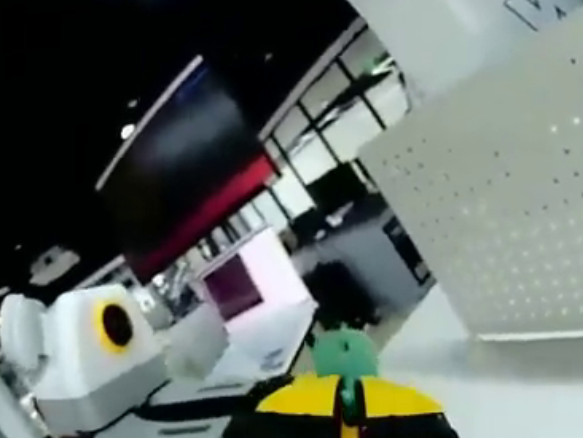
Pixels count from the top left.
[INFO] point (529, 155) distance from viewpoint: 0.28 meters
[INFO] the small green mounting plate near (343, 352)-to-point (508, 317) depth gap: 0.28 meters
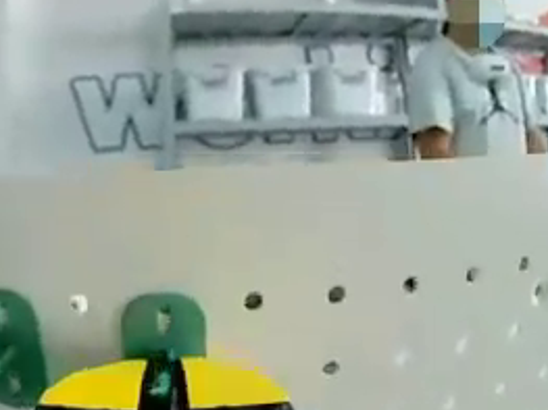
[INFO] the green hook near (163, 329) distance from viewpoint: 0.13 meters
